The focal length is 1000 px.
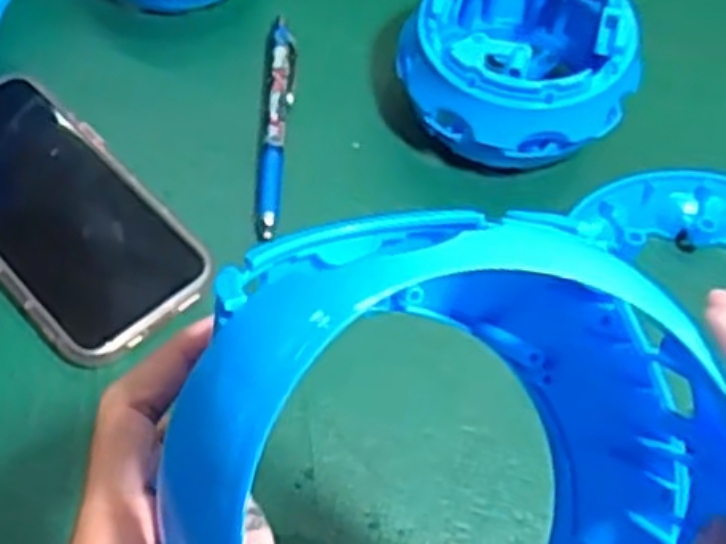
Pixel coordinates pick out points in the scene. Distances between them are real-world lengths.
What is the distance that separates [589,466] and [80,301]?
23.1cm

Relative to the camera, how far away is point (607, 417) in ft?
0.970

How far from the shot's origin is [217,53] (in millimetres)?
548

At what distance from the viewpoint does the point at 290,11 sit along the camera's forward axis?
1.853 ft

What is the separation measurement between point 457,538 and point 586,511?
117mm

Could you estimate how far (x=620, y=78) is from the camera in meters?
0.490

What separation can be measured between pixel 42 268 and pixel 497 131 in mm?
219

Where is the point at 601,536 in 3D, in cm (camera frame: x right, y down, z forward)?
(6.3, 7.4, 30.5)

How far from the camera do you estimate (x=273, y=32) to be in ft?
1.798

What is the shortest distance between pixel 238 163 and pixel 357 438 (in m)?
0.154

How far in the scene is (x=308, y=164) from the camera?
1.653ft

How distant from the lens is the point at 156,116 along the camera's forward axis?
519 millimetres

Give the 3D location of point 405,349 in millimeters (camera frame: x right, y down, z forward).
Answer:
(16, 34, 457)

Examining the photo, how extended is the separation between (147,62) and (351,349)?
0.208 metres

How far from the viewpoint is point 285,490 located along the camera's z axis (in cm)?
41.5

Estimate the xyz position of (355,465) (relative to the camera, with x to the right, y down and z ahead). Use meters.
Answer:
(-0.005, 0.080, 0.429)

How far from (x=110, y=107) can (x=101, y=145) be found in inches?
1.52

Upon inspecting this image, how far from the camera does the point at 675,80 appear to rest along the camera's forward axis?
0.572 m
